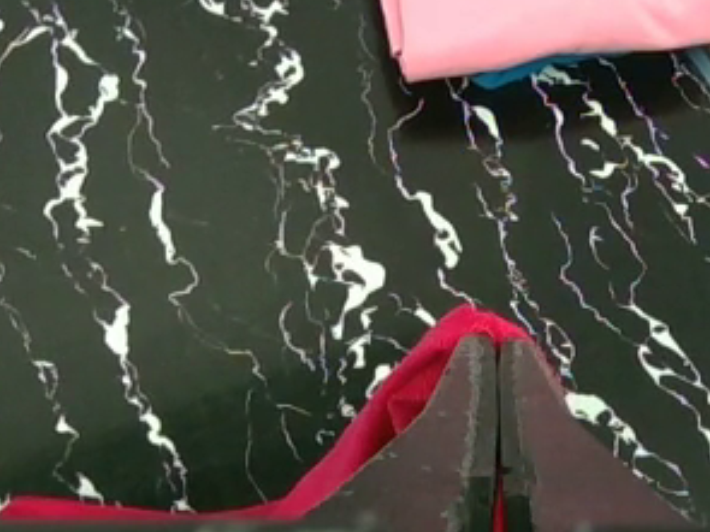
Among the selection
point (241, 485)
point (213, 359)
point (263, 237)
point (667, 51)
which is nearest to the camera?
point (241, 485)

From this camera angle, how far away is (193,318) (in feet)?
1.668

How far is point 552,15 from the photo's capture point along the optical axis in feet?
1.772

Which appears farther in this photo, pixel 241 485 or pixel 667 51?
pixel 667 51

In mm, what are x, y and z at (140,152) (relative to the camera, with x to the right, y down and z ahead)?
(-120, -65, 561)

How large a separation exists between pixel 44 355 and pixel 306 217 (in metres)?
0.150

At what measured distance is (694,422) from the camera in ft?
1.544

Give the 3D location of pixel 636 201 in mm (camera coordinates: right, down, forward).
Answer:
(166, -38, 539)

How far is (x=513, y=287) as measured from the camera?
0.512 m

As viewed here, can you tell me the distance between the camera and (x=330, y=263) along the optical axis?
523 mm

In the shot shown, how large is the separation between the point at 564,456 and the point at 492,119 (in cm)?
49.2

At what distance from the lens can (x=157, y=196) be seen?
54.7 centimetres

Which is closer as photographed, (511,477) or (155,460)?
(511,477)

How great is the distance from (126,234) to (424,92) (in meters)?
0.193

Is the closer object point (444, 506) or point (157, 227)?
point (444, 506)

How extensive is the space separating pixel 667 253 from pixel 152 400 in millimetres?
287

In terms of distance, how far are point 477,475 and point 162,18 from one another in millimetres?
564

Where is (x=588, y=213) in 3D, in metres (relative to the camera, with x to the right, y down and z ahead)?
(0.136, -0.031, 0.536)

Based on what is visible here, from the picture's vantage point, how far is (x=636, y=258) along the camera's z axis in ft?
1.703

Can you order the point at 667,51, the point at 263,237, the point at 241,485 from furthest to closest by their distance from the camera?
the point at 667,51, the point at 263,237, the point at 241,485

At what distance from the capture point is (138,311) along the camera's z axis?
0.512 meters

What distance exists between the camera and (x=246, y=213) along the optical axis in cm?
54.0

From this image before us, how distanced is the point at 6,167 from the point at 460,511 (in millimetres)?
521
